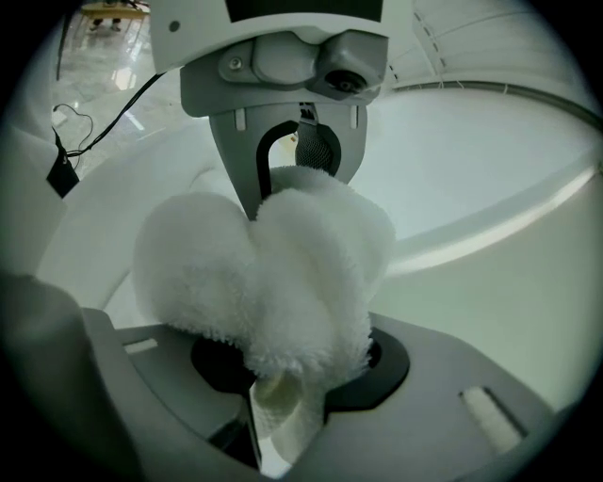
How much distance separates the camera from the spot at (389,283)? approximately 425 millimeters
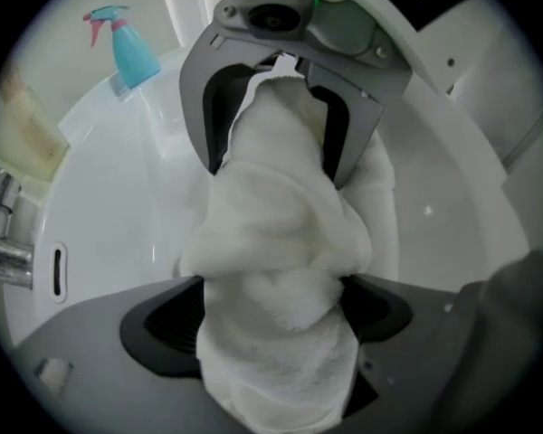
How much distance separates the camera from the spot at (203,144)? approximately 84 millimeters
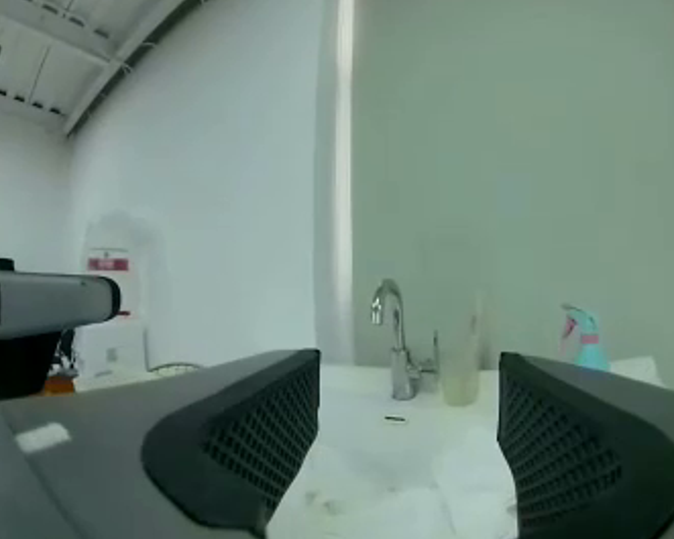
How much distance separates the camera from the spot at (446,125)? approximately 790 millimeters
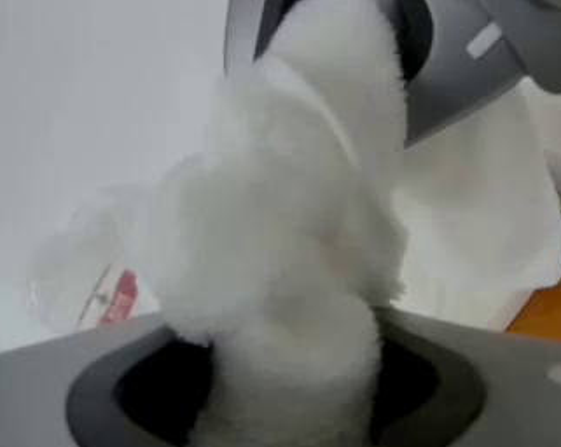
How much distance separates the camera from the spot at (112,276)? approximately 595 millimeters
